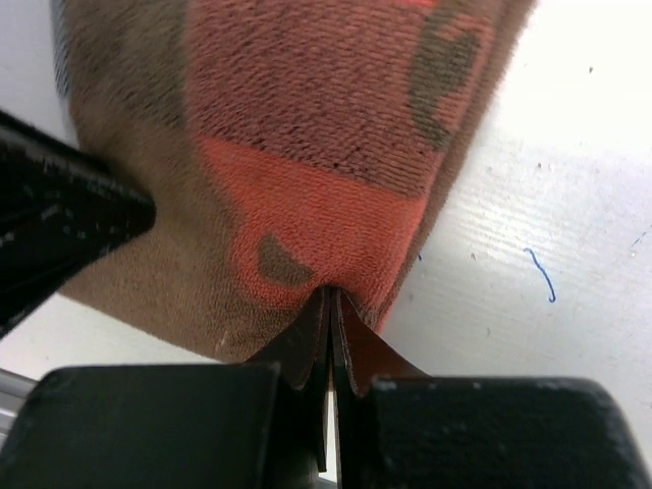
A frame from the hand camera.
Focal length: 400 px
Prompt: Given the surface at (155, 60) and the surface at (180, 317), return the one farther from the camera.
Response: surface at (180, 317)

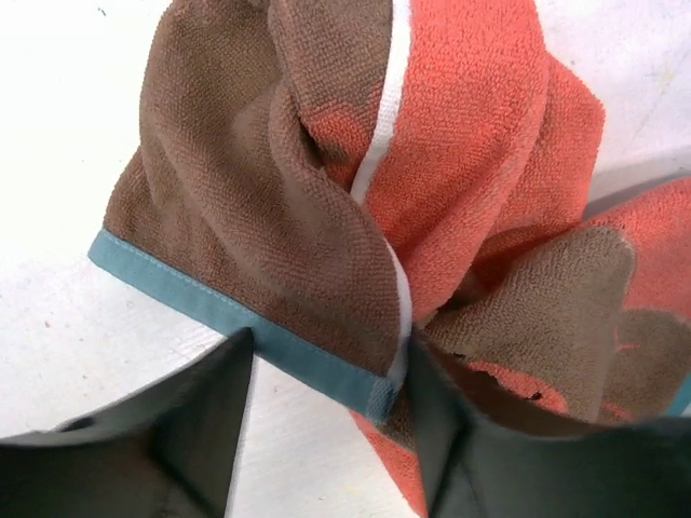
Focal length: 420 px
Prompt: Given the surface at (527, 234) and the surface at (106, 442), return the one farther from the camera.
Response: surface at (527, 234)

